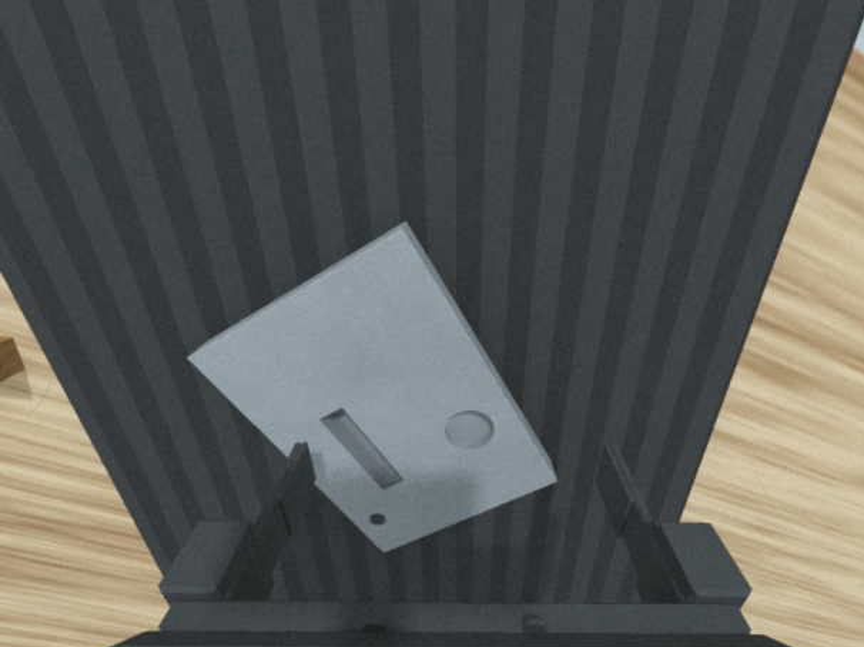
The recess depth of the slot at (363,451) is 1.0 centimetres.
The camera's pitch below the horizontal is 66 deg.
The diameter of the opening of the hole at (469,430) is 2.0 centimetres.
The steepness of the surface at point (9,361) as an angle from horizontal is 90 deg.
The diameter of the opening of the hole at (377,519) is 0.8 centimetres.
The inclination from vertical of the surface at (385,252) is 90 deg.
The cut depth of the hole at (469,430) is 0.5 centimetres.
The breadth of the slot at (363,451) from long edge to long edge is 1.1 centimetres.
